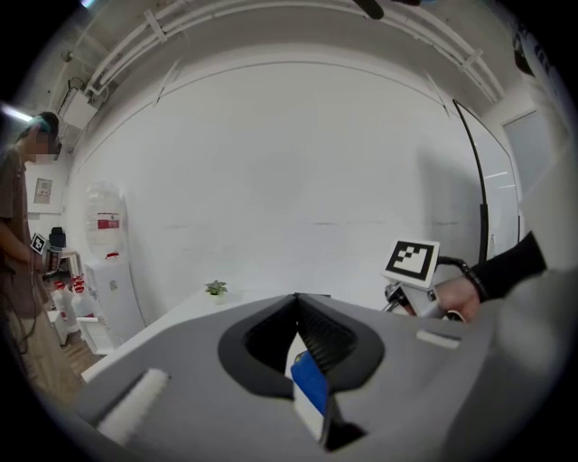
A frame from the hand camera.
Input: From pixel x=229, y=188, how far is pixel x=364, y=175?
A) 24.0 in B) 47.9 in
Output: A
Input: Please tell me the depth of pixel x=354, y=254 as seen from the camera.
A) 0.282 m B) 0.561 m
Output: B
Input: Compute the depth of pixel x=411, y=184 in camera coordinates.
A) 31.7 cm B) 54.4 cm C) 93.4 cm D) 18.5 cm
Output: B
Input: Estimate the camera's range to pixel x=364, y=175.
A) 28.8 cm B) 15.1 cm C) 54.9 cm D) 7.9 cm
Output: C
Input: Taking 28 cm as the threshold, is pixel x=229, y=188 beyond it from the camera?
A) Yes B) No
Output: A
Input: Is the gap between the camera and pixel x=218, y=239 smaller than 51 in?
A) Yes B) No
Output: A
